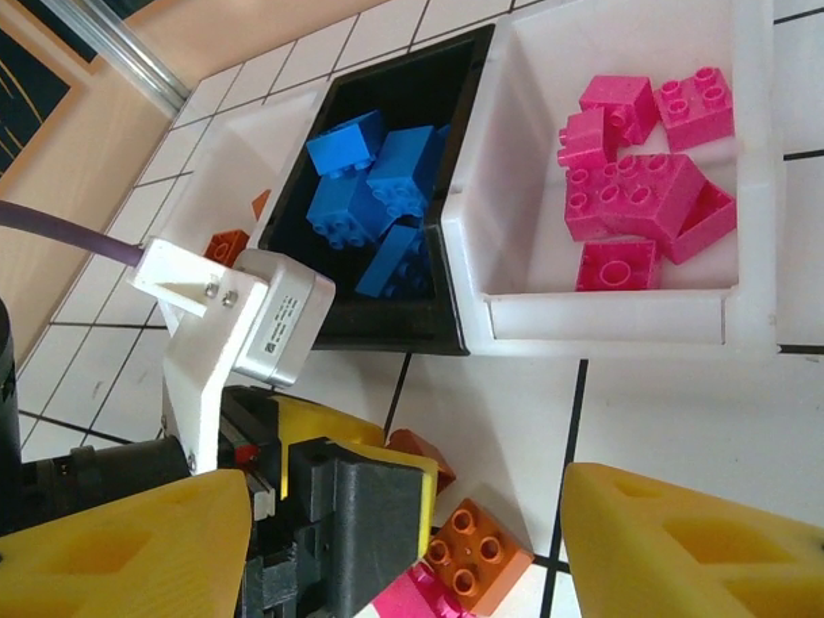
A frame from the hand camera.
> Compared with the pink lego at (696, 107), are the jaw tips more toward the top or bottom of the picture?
The jaw tips are nearer the bottom of the picture than the pink lego at (696, 107).
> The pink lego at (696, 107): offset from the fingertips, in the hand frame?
The move that takes the tool tip to the pink lego at (696, 107), in its own frame, is 150 mm to the right, 40 mm up and 213 mm forward.
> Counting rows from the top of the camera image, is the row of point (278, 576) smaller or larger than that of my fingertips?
The row number is larger for point (278, 576).
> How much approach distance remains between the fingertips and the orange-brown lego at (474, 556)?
The remaining forward travel before the fingers are even with the orange-brown lego at (474, 556) is 78 mm.
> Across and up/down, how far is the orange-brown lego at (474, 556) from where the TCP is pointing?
Along its own axes, the gripper should go toward the orange-brown lego at (474, 556) by 31 mm to the right and 116 mm down.
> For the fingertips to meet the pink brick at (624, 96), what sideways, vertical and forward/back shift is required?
Getting the fingertips onto the pink brick at (624, 96) requires moving 119 mm to the right, 43 mm up and 228 mm forward.
